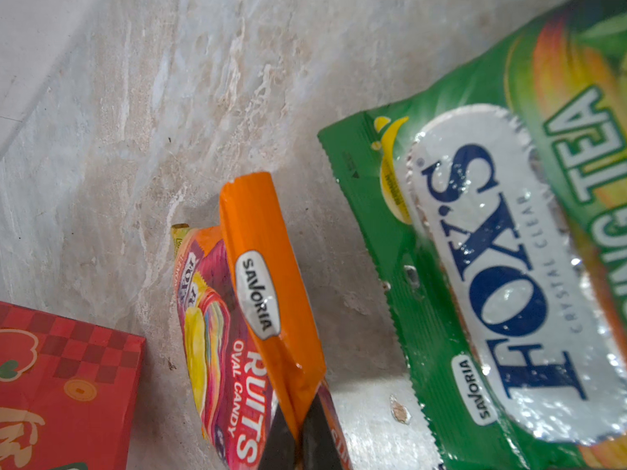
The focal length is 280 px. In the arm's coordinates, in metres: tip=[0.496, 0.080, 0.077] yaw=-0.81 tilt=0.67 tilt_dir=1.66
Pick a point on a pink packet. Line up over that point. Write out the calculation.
Pink packet: pixel (213, 325)
Spot straight below the gripper: (353, 347)
Gap right in the picture ≈ -0.041 m
Gap up in the picture ≈ 0.019 m
Picture right, in the arm's axes = (cos(yaw), sin(yaw)) = (cos(-0.81), sin(-0.81)) = (0.689, -0.724)
Picture up, in the arm's axes = (-sin(yaw), cos(yaw)) = (0.724, 0.689)
Move = gap right × picture right + gap up × picture up = -0.041 × (0.689, -0.724) + 0.019 × (0.724, 0.689) = (-0.014, 0.043) m
New position = tip + move = (0.496, 0.080) + (-0.014, 0.043) = (0.482, 0.123) m
Distance to move = √((-0.014)² + 0.043²) = 0.045 m
Already lined up (within 0.02 m)? 0.045 ≥ 0.02, so no
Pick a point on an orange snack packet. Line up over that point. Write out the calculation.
Orange snack packet: pixel (264, 261)
Spot straight below the gripper: (353, 347)
Gap right in the picture ≈ -0.001 m
Gap up in the picture ≈ 0.048 m
Picture right, in the arm's axes = (cos(yaw), sin(yaw)) = (cos(-0.81), sin(-0.81)) = (0.689, -0.724)
Picture up, in the arm's axes = (-sin(yaw), cos(yaw)) = (0.724, 0.689)
Move = gap right × picture right + gap up × picture up = -0.001 × (0.689, -0.724) + 0.048 × (0.724, 0.689) = (0.034, 0.034) m
New position = tip + move = (0.496, 0.080) + (0.034, 0.034) = (0.530, 0.114) m
Distance to move = √(0.034² + 0.034²) = 0.048 m
Already lined up (within 0.02 m)? 0.048 ≥ 0.02, so no
